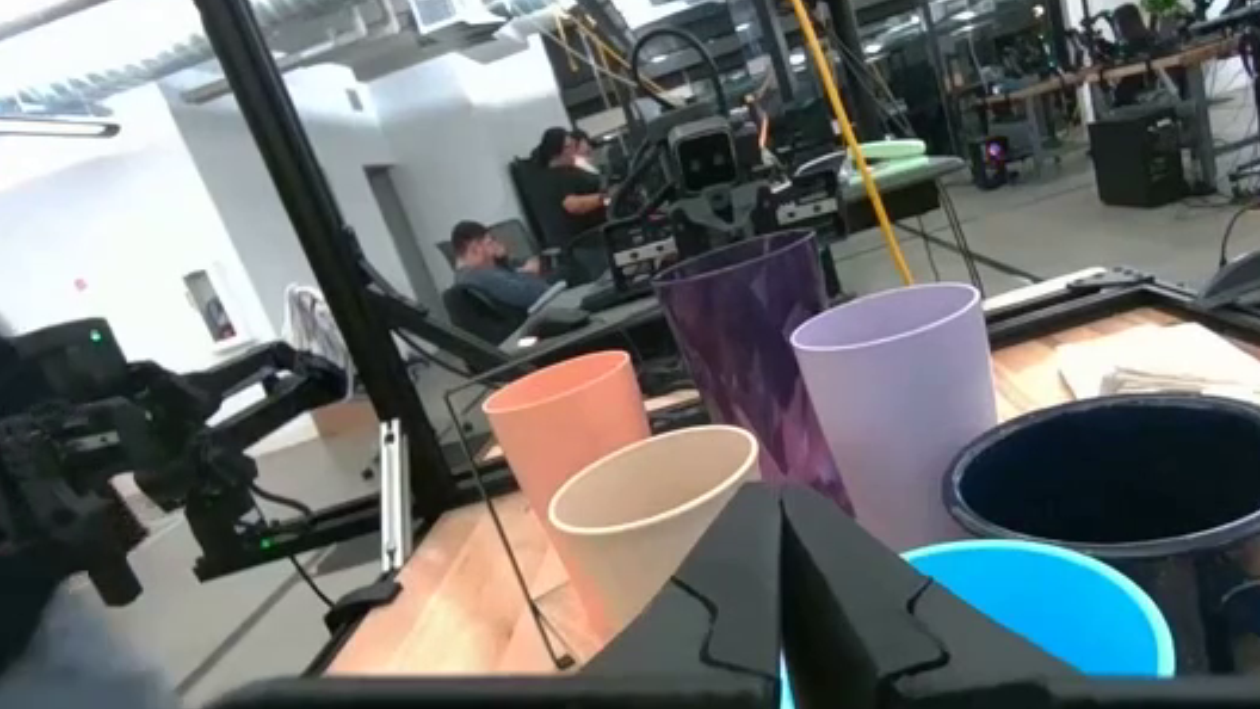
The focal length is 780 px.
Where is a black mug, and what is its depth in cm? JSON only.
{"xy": [1160, 481], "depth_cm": 26.9}
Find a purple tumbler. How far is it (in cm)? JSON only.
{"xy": [891, 349], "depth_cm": 28.4}
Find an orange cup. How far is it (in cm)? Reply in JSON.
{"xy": [566, 418], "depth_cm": 36.3}
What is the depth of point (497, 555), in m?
0.658
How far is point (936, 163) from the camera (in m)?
1.149
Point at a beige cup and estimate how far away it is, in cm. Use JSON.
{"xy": [662, 469], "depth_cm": 33.0}
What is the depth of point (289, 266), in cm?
510.6
